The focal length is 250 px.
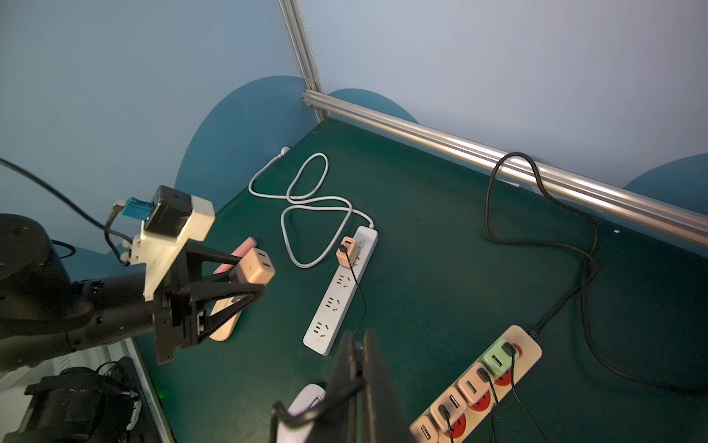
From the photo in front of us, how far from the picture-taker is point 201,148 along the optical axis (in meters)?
0.637

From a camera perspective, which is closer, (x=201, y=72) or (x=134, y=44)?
(x=134, y=44)

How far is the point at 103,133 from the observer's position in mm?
498

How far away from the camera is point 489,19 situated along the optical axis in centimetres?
40.5

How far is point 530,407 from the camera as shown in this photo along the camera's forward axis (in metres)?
0.340

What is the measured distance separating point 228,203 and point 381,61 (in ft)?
1.784

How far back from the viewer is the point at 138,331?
23.2 centimetres

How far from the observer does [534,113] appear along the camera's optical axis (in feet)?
1.454

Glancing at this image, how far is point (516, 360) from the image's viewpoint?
324 millimetres

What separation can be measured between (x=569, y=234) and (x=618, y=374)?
21.9 cm

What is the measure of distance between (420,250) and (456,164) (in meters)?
0.256

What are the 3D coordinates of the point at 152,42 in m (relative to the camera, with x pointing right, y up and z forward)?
(-0.410, 0.315, 0.504)

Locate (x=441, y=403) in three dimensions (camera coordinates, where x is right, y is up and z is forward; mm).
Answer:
(107, -222, 303)

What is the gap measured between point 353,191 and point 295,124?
0.335 metres

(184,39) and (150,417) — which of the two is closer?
(150,417)

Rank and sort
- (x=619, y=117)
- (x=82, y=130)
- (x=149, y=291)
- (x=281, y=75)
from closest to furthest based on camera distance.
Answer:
(x=149, y=291) → (x=619, y=117) → (x=82, y=130) → (x=281, y=75)

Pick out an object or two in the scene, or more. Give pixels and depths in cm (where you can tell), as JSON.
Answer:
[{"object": "thin black cable", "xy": [320, 411]}, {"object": "peach cube-shaped plastic USB charger", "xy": [255, 264], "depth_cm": 29.5}]

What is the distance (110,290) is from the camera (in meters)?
0.218
